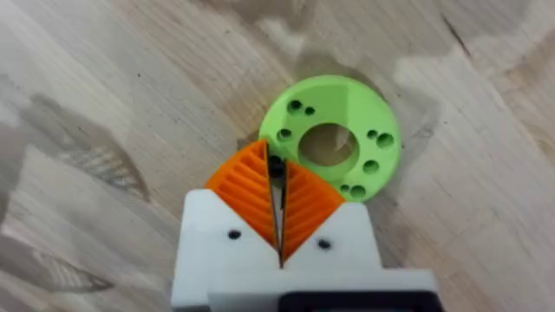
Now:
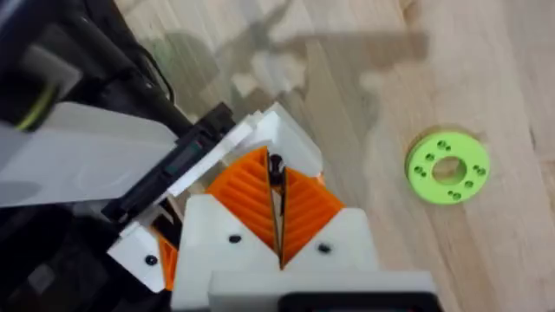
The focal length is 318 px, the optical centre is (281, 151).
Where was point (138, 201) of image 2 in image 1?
out of view
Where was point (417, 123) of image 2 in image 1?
[247, 85]
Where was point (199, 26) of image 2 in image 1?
out of view
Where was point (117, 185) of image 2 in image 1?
out of view
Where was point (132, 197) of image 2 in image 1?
out of view
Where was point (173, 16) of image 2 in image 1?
out of view
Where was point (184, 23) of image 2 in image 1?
out of view
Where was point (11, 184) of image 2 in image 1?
out of view
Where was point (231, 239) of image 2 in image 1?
on the gripper
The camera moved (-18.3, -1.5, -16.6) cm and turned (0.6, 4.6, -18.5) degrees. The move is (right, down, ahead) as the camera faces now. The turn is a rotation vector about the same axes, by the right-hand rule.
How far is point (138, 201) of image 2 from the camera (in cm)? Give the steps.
In image 1: out of view, so can't triangulate
Depth ≈ 21.1 cm
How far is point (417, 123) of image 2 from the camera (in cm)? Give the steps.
In image 1: (247, 85)
Lens distortion: small
With the camera's turn undone = (247, 85) rotated by (-0.6, -4.6, 18.5) degrees = (244, 76)
Disparity in x = 244 − 417 = -173 px
Pixels from centre = 244 − 281 = -37 px
Depth = (focal length × move right − pixels from centre × move ahead) / disparity = (318 × (-18.3) − (-37) × (-16.6)) / (-173) = (-5819.4 − 614.2) / (-173) = -6433.6 / (-173) = 37.2 cm
